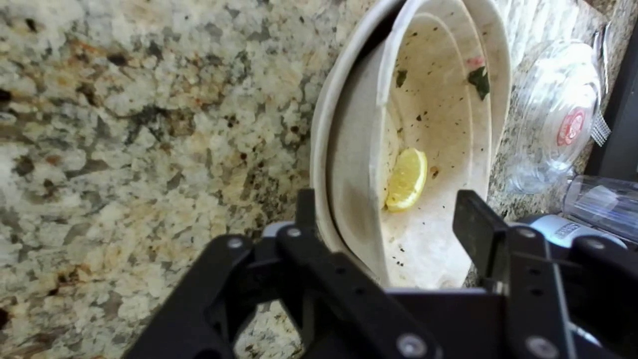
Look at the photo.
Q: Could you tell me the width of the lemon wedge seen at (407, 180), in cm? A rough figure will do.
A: 3 cm
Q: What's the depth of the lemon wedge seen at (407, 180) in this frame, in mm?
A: 306 mm
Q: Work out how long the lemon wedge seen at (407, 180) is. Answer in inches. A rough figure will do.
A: 2 in
